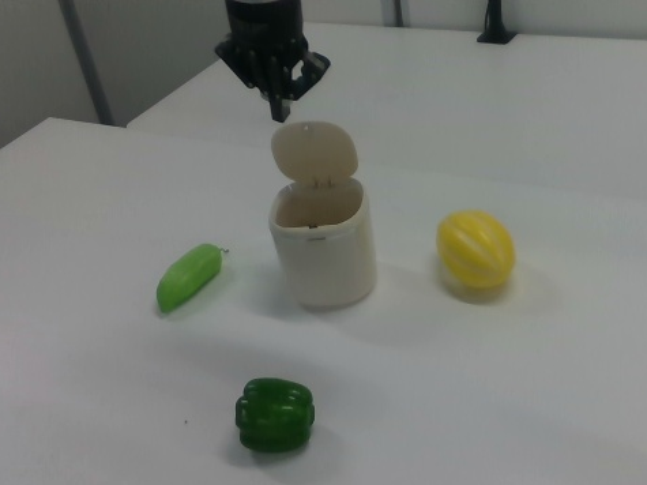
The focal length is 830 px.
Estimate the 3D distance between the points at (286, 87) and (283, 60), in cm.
4.4
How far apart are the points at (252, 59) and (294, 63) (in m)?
0.045
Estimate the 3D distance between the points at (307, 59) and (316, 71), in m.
0.017
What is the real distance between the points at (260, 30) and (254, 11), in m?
0.023
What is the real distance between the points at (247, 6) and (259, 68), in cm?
9.2
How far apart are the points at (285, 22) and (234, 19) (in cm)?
5.0
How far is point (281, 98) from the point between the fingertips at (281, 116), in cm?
4.4
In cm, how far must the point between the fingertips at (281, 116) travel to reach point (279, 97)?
4.5
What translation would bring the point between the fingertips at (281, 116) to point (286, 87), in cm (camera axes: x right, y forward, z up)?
1.1, -4.6, 2.6
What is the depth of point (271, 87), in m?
0.907
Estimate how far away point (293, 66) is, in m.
0.863
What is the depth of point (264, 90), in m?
0.903
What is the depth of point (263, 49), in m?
0.859
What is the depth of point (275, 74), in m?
0.871
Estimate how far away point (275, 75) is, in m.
0.872
